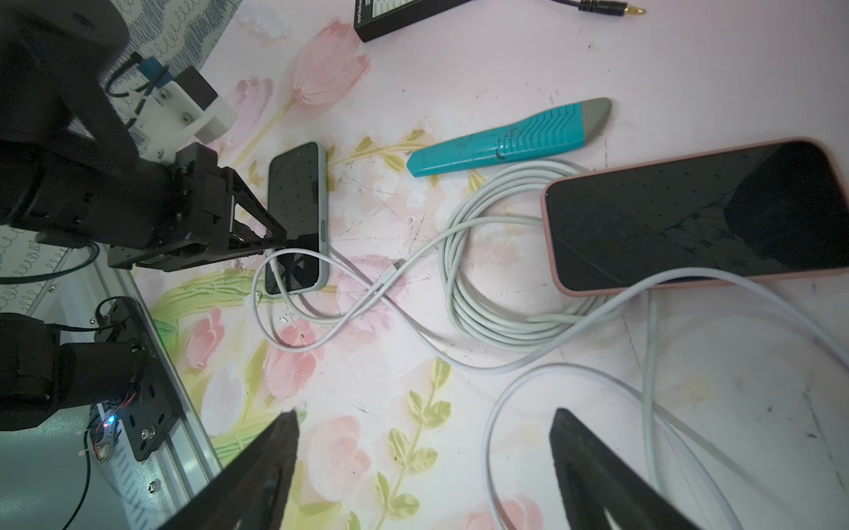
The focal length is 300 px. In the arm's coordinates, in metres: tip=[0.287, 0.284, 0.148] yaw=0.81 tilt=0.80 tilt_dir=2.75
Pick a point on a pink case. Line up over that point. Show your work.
Pink case: pixel (689, 215)
Going straight down, the gripper lands at: (486, 384)
Offset right in the image ≈ 0.131 m
Offset up in the image ≈ 0.097 m
Image right, in the arm's axes = (cos(yaw), sin(yaw)) = (cos(0.81), sin(0.81)) = (0.689, 0.724)
Image up, in the arm's axes = (-sin(yaw), cos(yaw)) = (-0.724, 0.689)
Move = offset right × image right + offset up × image up = 0.131 × (0.689, 0.724) + 0.097 × (-0.724, 0.689) = (0.020, 0.162) m
Target = tip + move = (0.287, 0.284) + (0.020, 0.162) = (0.307, 0.446) m
Length of the move = √(0.020² + 0.162²) = 0.163 m
Lined up to begin with (within 0.02 m)? 0.163 ≥ 0.02, so no
